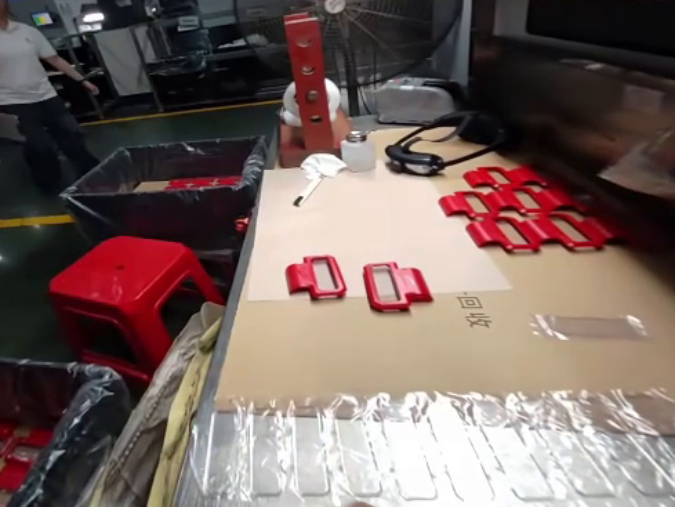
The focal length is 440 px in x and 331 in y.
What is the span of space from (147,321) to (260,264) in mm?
611

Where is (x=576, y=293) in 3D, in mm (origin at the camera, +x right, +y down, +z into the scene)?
(262, 48, 600)

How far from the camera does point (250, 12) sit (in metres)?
3.42

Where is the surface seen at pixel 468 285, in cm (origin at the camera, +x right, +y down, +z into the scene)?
(15.2, 4.3, 61.3)

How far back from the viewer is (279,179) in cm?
89.5

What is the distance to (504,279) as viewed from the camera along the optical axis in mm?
623

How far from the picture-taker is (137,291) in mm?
1058

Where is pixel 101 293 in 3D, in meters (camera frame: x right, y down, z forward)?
(-0.585, 0.140, 1.053)

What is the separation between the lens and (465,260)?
0.65 meters

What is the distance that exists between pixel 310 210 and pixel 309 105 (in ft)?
0.99

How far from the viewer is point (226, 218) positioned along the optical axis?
4.027 feet

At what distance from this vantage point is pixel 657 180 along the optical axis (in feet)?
1.97

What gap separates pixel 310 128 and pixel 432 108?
36.4 centimetres

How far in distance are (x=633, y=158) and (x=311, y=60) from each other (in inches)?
20.51

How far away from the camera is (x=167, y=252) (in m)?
1.23

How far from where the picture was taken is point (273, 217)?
76.1 cm

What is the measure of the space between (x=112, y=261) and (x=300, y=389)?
95.1 cm
